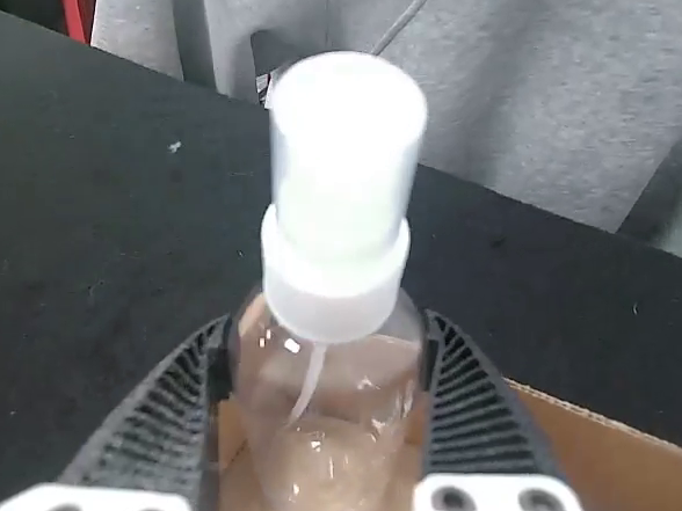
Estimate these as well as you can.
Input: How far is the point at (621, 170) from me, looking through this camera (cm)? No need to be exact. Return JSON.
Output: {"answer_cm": 36}
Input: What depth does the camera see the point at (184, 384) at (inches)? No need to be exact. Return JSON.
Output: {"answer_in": 4}
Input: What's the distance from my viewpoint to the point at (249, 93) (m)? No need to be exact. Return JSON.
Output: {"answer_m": 0.41}
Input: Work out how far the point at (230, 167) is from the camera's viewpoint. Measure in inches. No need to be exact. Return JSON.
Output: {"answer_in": 12}
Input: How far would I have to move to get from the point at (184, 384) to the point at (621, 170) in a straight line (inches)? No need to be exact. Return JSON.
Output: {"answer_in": 14}
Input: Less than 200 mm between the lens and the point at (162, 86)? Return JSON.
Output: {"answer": false}
